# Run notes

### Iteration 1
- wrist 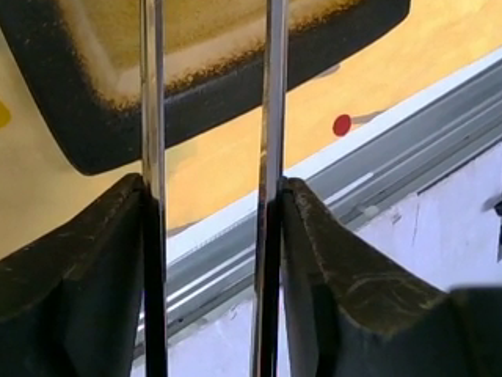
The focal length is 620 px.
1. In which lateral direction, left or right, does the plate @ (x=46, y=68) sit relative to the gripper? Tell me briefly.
Looks like left.

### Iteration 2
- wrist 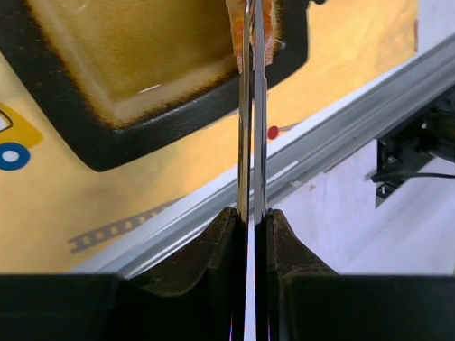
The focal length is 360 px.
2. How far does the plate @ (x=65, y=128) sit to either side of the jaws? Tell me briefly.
11.1 centimetres left to line up with the plate @ (x=65, y=128).
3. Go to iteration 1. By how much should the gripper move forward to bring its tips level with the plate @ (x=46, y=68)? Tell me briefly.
Around 7.8 centimetres to go.
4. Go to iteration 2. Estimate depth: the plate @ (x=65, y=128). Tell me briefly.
I'd say 20.3 centimetres.
